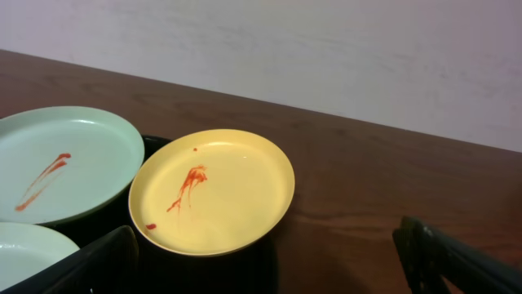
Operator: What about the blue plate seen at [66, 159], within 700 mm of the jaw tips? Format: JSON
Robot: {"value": true}
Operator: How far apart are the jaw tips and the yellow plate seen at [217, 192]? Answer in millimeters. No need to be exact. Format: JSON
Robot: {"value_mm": 225}
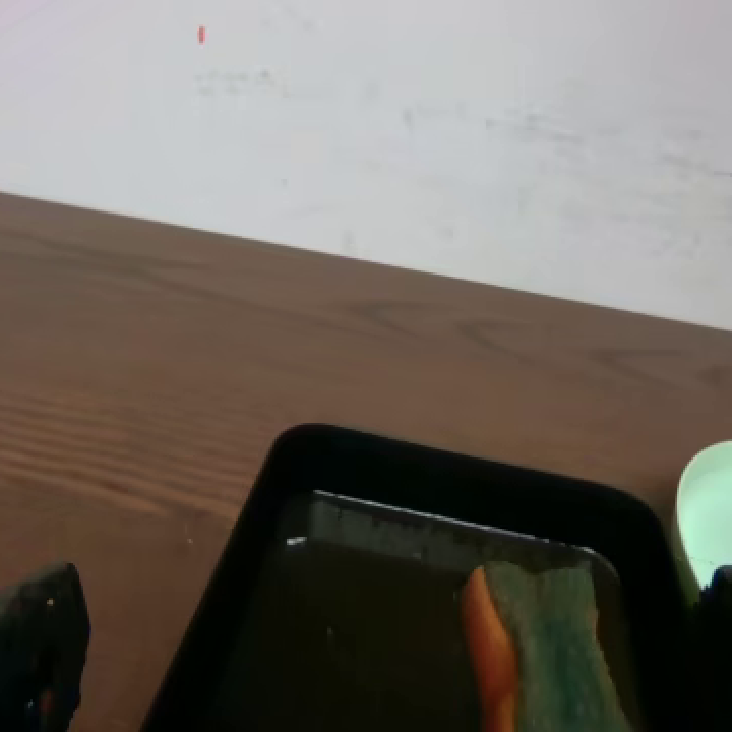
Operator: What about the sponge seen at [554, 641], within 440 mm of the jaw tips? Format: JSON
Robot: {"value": true}
